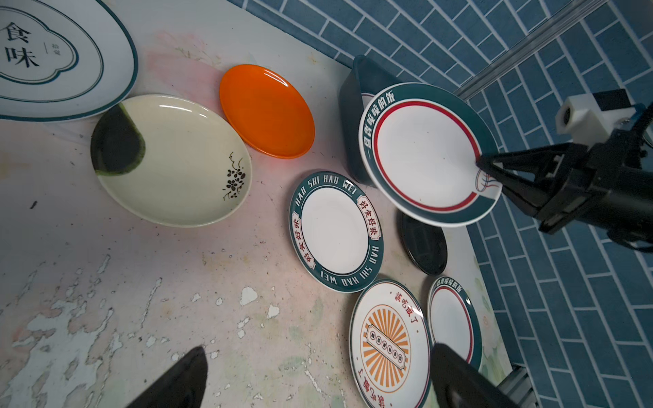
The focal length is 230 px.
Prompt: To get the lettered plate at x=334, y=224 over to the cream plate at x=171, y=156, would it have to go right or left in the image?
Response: left

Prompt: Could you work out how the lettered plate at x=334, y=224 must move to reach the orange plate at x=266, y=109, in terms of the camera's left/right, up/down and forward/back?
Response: left by 4.3 in, up by 6.7 in, back by 0.4 in

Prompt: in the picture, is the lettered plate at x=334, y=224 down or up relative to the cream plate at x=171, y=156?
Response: down

